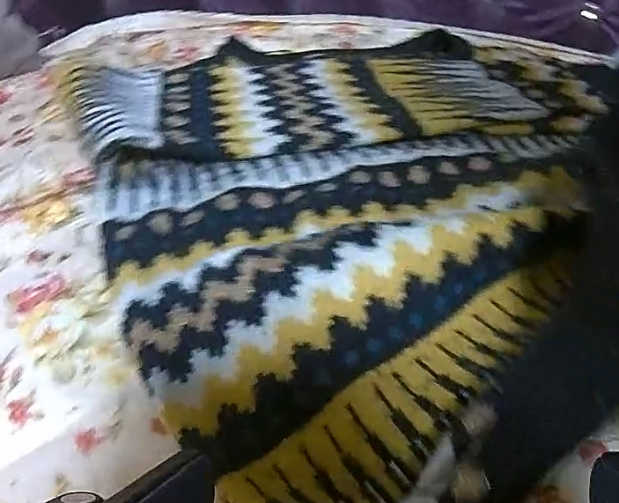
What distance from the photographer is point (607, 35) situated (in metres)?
0.549

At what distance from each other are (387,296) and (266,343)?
0.051 m

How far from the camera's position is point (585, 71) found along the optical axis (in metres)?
0.474

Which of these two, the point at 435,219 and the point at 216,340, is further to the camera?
the point at 435,219

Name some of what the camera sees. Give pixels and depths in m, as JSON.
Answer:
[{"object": "knitted sweater", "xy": [324, 252], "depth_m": 0.267}]

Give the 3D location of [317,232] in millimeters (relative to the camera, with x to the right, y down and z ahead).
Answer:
(3, -8, 282)

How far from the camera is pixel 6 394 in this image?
0.232 metres

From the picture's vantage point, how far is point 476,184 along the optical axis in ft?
1.023

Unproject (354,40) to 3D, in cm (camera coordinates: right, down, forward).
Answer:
(3.5, -18.3, 54.8)

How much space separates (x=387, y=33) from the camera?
55.7 cm

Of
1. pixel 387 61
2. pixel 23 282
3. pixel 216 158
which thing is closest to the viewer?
pixel 23 282

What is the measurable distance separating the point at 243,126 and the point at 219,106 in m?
0.031

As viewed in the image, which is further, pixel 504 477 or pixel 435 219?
pixel 435 219

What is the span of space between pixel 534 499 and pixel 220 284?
140 millimetres

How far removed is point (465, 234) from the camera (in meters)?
0.277

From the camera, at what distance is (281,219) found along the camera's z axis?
290mm

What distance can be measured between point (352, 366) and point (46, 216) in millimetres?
177

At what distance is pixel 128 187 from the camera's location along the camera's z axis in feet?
0.992
